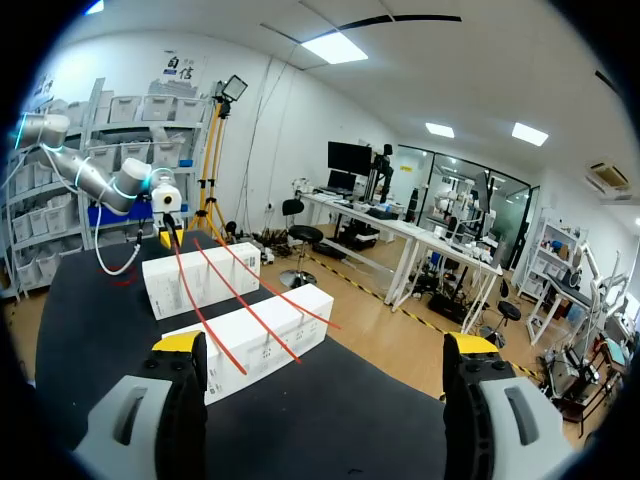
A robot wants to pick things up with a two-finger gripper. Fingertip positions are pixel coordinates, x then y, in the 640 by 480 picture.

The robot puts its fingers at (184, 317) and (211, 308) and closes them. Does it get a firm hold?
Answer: No

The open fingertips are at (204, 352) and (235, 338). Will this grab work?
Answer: Yes

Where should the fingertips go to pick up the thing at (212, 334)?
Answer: [[204, 343], [223, 334]]

